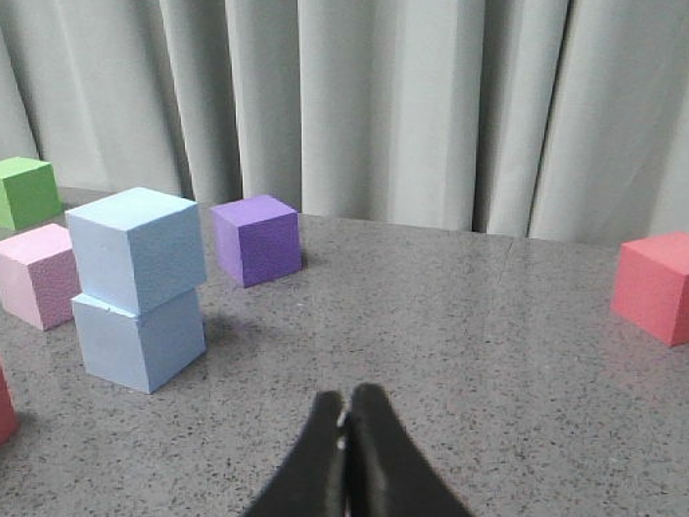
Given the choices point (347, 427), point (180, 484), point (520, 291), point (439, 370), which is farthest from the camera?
point (520, 291)

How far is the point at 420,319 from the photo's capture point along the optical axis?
53.1cm

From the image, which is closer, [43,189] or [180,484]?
[180,484]

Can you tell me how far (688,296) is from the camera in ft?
1.545

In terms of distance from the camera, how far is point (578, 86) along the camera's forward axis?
0.603 metres

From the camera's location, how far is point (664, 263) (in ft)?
1.571

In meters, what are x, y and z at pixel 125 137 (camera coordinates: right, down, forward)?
(-0.262, -0.145, 0.795)

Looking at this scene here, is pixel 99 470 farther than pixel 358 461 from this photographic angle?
Yes

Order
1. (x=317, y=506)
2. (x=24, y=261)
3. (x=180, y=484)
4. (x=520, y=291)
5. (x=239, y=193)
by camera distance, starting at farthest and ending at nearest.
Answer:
1. (x=239, y=193)
2. (x=520, y=291)
3. (x=24, y=261)
4. (x=180, y=484)
5. (x=317, y=506)

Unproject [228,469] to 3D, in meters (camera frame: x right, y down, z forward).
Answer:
(-0.067, 0.122, 0.385)

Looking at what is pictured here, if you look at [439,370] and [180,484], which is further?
[439,370]

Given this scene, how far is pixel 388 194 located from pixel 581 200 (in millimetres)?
204

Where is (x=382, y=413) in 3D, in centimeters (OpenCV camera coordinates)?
(0.6, 2.4, 10.2)

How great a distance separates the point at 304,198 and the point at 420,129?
0.161m

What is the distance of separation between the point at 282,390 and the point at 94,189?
519mm

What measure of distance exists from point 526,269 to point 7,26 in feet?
2.207

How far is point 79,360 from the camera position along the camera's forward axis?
0.492 meters

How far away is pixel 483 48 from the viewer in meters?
0.645

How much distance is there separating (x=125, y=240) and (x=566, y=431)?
29.4 centimetres

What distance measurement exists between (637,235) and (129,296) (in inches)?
20.18

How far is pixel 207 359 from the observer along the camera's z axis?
488 mm

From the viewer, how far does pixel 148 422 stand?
1.392 ft

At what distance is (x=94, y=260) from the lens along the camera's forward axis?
43.1cm
